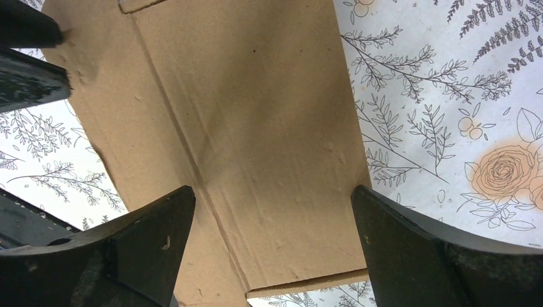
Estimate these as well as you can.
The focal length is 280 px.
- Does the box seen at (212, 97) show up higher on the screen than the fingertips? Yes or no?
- yes
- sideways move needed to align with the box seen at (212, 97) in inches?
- left: 1.2 inches
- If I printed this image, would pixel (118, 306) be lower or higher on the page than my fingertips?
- lower
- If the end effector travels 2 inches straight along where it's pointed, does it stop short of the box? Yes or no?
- no
